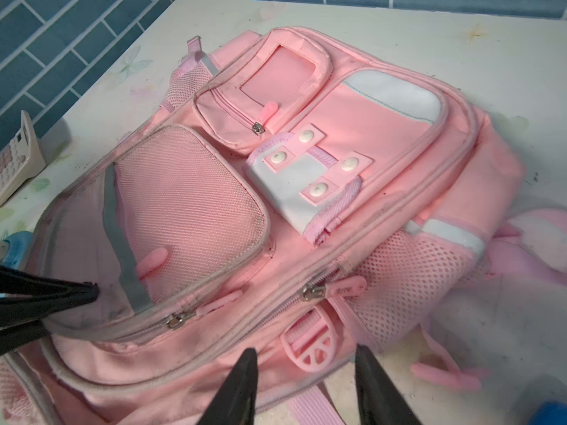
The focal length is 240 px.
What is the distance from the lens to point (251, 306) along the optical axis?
147 mm

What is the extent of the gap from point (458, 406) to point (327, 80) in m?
0.28

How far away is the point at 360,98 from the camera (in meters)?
0.21

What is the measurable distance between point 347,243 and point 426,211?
65mm

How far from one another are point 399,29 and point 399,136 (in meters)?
0.25

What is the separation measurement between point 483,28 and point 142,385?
0.47 metres

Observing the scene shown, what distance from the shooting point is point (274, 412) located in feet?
0.61

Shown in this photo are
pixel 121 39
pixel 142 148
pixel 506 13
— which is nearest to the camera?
pixel 142 148

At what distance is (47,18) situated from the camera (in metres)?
0.53

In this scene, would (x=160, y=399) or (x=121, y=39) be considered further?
(x=121, y=39)

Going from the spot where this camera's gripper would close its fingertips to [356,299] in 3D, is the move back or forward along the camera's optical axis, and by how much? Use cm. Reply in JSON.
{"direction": "forward", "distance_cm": 4.7}

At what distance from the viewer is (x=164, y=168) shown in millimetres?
245

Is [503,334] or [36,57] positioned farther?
[36,57]

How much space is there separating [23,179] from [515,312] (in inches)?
27.64

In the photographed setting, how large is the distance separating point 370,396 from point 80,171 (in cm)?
52.8

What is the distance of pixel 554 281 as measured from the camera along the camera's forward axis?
6.34 inches

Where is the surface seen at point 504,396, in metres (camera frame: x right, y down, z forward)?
(0.149, 0.116, 0.145)

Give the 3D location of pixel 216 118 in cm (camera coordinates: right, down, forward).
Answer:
(-7.1, -9.4, 26.8)

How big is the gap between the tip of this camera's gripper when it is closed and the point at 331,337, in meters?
0.05

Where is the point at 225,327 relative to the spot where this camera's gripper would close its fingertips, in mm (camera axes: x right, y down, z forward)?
(-41, 12, 54)

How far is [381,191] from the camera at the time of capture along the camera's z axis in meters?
0.17

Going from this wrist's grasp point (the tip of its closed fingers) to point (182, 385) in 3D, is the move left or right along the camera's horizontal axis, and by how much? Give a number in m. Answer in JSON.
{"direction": "left", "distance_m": 0.070}

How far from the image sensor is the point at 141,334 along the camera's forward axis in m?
0.15

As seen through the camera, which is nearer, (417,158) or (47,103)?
(417,158)

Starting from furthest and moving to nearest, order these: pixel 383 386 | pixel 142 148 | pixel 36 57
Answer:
pixel 36 57
pixel 142 148
pixel 383 386

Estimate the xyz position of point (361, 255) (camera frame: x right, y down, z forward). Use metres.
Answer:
(0.051, 0.026, 0.150)

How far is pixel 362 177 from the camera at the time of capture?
0.559 feet
